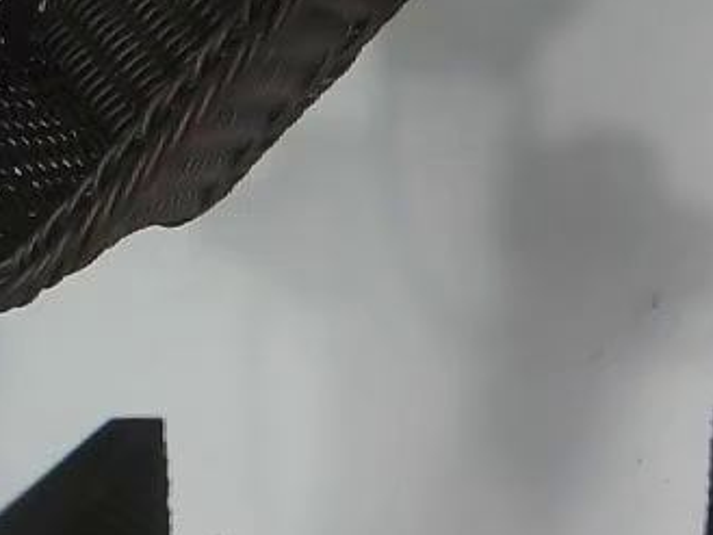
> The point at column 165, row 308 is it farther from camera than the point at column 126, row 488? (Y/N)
Y
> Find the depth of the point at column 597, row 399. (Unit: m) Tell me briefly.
I'd say 0.316m.
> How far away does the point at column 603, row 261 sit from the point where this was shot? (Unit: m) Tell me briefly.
It's about 0.320m away.
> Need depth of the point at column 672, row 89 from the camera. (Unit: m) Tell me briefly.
0.319m, roughly.
